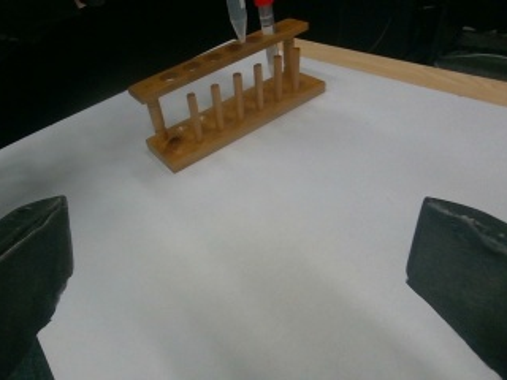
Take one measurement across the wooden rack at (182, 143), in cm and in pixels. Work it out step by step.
True size ≈ 20.0 cm
Edges: (154, 128), (298, 64)
Size in the image = √((298 − 154)² + (128 − 64)²) = 158 px
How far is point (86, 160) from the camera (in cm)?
43.6
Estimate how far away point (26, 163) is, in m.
0.455
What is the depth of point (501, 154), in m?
0.323
